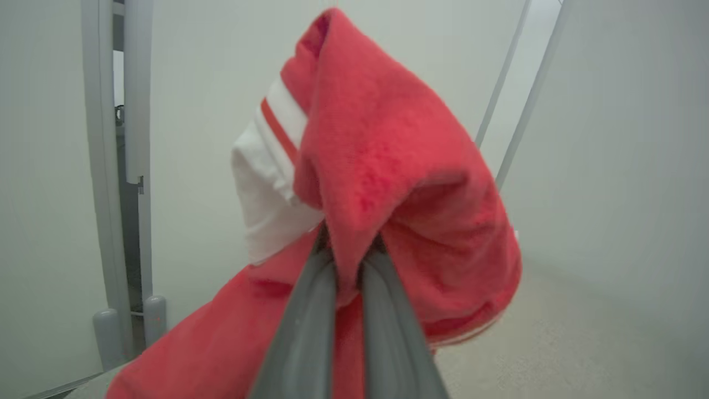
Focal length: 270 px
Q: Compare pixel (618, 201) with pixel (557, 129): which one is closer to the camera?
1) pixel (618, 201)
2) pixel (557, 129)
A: 1) pixel (618, 201)
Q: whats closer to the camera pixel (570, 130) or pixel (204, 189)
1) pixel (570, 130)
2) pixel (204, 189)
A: 2) pixel (204, 189)
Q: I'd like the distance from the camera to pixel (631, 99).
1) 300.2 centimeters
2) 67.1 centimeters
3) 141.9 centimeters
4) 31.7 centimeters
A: 2) 67.1 centimeters
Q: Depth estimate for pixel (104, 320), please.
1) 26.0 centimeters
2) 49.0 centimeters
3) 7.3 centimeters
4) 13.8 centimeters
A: 2) 49.0 centimeters
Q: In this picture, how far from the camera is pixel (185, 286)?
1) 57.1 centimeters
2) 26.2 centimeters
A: 1) 57.1 centimeters
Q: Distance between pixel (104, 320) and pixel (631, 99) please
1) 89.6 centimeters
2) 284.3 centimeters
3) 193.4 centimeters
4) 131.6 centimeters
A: 4) 131.6 centimeters
